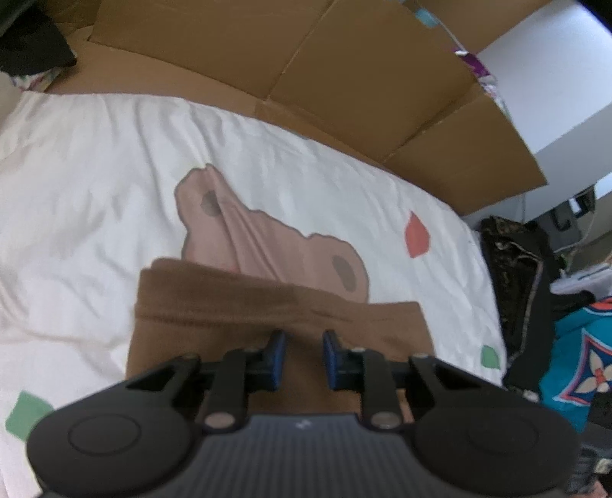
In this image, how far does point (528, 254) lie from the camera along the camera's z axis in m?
0.36

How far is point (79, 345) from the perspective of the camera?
0.13 m

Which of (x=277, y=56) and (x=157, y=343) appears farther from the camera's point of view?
(x=277, y=56)

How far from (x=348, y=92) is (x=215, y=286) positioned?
1.043 ft

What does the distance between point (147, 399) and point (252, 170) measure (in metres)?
0.23

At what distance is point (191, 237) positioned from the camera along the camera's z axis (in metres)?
0.19

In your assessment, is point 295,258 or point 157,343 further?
point 295,258

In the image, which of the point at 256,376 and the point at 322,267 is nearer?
the point at 256,376

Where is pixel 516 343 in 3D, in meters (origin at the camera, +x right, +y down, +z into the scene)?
(0.355, 0.122, 0.360)

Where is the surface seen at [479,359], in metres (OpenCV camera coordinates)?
(0.262, 0.132, 0.346)

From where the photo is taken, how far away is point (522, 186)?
1.221 ft

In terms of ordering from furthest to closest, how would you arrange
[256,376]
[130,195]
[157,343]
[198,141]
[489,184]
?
[489,184] > [198,141] > [130,195] > [157,343] > [256,376]

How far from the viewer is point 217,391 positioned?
7.2cm

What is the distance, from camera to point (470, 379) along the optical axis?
71 millimetres

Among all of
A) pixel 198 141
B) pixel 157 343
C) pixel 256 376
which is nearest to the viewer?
pixel 256 376

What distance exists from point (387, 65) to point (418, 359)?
349 millimetres

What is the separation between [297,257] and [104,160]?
182mm

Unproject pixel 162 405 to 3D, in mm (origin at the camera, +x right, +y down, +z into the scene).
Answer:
(-38, 37, 64)

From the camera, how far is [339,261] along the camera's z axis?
0.872ft

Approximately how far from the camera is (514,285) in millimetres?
388

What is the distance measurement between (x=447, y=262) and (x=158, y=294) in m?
0.38

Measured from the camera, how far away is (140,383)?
7.4 cm

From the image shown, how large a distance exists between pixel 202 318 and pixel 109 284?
0.249ft
